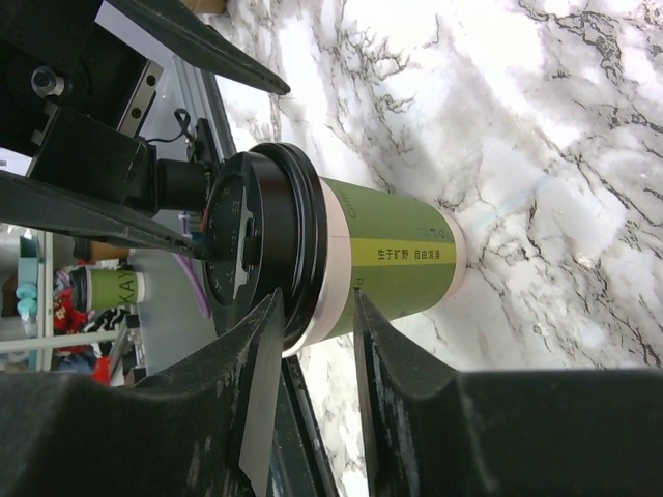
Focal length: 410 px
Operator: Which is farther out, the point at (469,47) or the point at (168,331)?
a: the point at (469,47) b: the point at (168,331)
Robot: b
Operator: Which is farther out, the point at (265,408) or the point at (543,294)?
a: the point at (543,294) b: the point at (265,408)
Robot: a
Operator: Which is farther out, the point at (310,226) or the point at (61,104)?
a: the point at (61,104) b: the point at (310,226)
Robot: a
